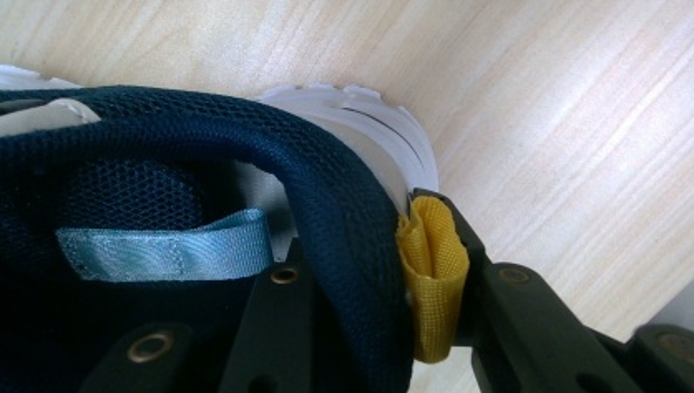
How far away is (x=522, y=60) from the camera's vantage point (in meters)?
0.148

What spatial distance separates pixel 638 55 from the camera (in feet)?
0.488

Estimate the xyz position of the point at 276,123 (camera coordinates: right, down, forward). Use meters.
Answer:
(-0.015, -0.016, 0.078)

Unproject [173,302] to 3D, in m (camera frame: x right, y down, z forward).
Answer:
(-0.045, 0.028, 0.093)

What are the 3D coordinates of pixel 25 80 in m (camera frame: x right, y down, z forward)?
(-0.126, -0.046, 0.139)

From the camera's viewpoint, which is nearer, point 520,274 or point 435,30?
point 520,274

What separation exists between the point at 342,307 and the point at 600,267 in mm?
164

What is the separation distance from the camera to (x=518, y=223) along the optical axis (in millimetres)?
169

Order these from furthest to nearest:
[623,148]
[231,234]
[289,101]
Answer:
[623,148], [289,101], [231,234]

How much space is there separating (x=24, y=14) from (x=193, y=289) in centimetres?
13.2

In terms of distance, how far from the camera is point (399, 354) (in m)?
0.071

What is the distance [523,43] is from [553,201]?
0.235 ft

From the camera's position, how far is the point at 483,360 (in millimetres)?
72

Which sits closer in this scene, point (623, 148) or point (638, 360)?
point (638, 360)

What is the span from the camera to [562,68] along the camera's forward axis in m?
0.150

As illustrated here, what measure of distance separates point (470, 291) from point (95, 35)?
162 millimetres

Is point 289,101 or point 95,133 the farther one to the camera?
point 289,101

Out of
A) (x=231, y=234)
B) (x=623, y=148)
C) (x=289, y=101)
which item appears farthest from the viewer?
(x=623, y=148)

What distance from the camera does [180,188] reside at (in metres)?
0.084

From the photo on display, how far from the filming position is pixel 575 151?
0.159 m

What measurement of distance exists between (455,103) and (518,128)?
3.0 centimetres

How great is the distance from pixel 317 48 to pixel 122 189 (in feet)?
0.309

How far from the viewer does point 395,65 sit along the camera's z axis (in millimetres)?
148
